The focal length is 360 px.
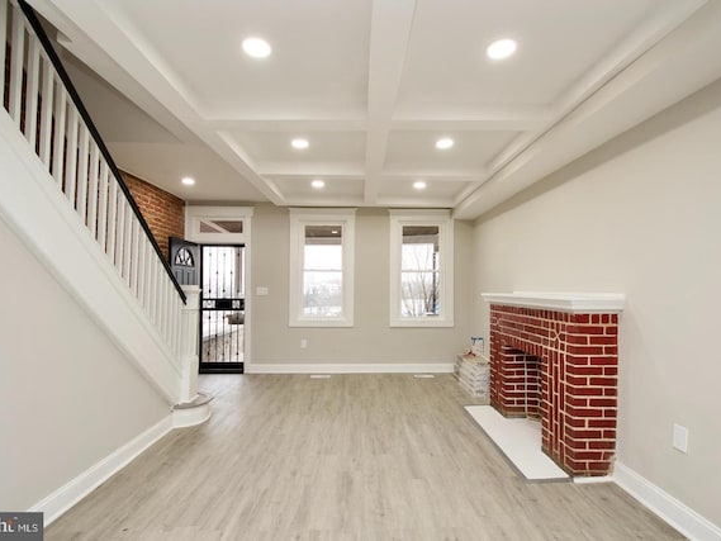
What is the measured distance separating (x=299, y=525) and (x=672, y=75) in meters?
3.05

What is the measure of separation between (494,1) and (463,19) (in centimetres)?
16

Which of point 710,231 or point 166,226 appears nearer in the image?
point 710,231

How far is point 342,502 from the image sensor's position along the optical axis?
2.20 meters

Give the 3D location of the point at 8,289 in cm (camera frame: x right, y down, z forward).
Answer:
(-174, 9, 179)

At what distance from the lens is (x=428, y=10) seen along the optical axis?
167cm

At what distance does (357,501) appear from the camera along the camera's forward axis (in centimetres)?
221

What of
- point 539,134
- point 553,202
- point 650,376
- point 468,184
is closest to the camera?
point 650,376

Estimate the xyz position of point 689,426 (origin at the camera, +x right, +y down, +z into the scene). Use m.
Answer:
(1.80, 0.85, 1.97)

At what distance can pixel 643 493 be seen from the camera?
2.22 metres

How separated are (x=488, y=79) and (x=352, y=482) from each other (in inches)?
108

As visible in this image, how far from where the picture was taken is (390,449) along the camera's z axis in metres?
2.92

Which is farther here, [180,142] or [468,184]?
[468,184]

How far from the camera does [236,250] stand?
18.4 feet

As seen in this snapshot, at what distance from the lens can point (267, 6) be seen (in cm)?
166

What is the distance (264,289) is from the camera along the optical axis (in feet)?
18.0

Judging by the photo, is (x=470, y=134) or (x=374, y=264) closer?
(x=470, y=134)

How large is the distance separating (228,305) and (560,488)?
15.4ft

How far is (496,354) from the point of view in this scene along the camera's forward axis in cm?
388

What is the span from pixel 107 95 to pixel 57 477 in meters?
2.58

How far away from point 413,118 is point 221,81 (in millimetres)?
1297

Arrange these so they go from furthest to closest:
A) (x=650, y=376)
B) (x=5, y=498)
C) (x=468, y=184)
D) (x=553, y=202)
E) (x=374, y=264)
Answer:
(x=374, y=264) > (x=468, y=184) > (x=553, y=202) > (x=650, y=376) > (x=5, y=498)

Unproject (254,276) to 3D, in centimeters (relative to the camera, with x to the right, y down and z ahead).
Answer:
(-162, 10, 548)
